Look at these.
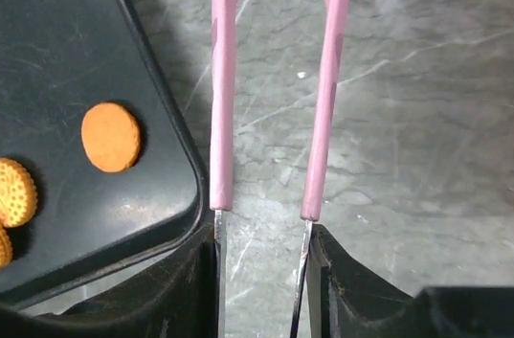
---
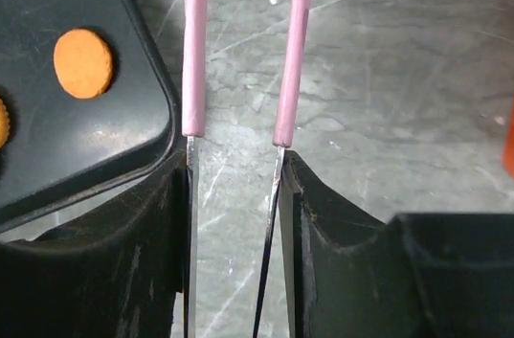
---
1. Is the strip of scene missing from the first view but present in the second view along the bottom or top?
bottom
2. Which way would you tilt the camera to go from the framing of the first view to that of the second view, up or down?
down
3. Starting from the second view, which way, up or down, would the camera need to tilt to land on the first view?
up
